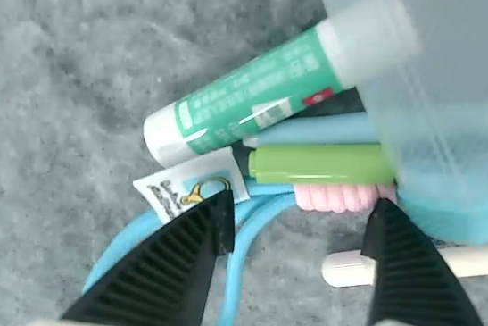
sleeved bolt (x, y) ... sleeved bolt not found
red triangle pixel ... not found
